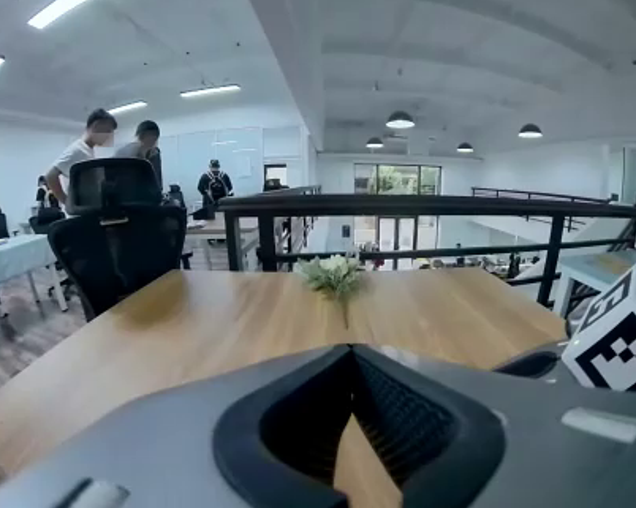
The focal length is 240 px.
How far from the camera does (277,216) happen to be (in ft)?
3.065

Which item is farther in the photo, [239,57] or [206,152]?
[206,152]

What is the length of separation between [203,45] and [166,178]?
3.141 m

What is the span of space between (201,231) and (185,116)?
5397 mm

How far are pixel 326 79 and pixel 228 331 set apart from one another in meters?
5.985

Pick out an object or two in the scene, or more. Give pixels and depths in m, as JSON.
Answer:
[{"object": "flower sprig", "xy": [334, 277], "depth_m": 0.711}]

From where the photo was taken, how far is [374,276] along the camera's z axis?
0.808 m

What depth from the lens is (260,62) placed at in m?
4.089

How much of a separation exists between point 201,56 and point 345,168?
15.656 feet

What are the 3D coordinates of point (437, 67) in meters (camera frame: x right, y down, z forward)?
(2.407, -3.954, 3.728)

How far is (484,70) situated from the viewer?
3.432 m

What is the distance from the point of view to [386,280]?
2.502 feet

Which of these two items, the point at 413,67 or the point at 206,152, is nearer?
the point at 413,67

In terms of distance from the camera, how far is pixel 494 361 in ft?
1.169

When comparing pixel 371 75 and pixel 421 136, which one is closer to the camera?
pixel 371 75

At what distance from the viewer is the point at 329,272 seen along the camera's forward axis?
2.354 feet

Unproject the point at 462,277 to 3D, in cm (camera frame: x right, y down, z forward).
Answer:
(50.0, 9.2, 73.6)

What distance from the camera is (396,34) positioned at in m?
3.013
